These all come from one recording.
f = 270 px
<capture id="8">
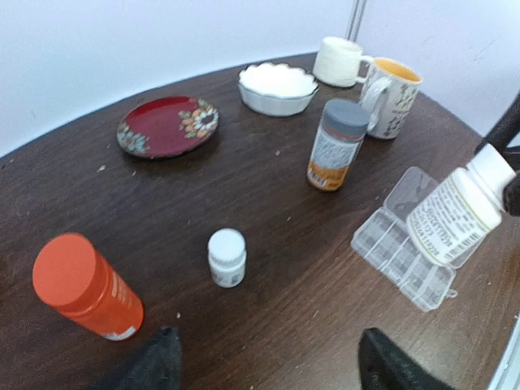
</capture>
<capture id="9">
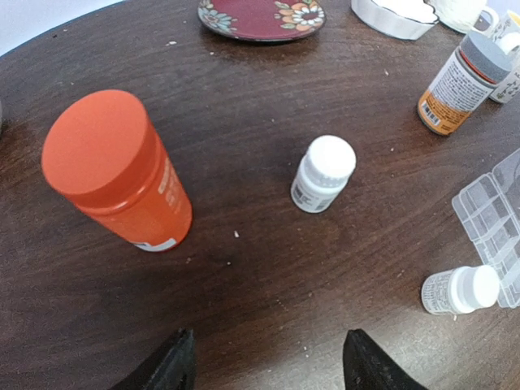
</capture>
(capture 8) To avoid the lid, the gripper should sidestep left.
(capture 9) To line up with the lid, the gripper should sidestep left.
